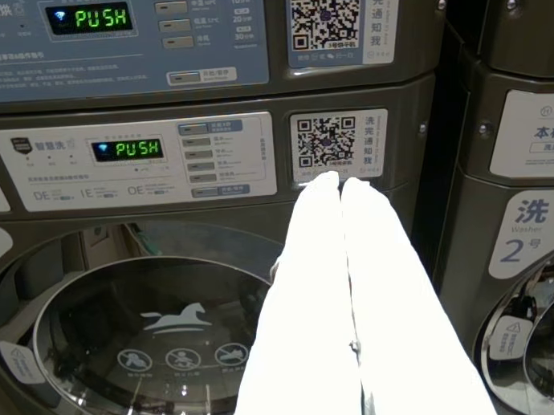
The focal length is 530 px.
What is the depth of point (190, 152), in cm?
55.4
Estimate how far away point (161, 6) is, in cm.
45.1
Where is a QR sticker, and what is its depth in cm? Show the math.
Pixel: (325, 0)
Edge pixels: (292, 16), (361, 14)
Span in pixels = sqrt((361 - 292)**2 + (16 - 14)**2) = 69 px
Physical span ~ 6.3 cm
Distance from the camera = focal length * physical span / span in pixels = 530 * 6.3 / 69 = 48.4 cm
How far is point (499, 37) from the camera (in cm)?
51.6
